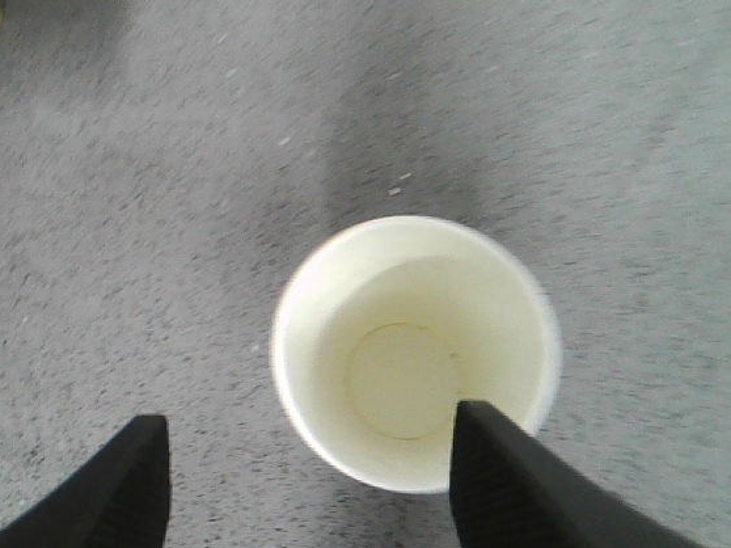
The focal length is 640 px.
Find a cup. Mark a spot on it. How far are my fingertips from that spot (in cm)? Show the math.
Where the fingertips would meet: at (309, 447), depth ≈ 12.0 cm
Cup: at (410, 315), depth ≈ 31.1 cm
Forward = object depth − fingertip depth = 31.1 − 12.0 = 19.1 cm
Right of the fingertips ≈ 4.9 cm
Down from the fingertips ≈ -1.6 cm
Straight-line distance = √(forward² + right² + down²) = √(19.1² + 4.9² + (-1.6)²) = 19.8 cm
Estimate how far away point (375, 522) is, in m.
0.315
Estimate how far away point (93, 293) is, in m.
0.363
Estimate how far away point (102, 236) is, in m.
0.371
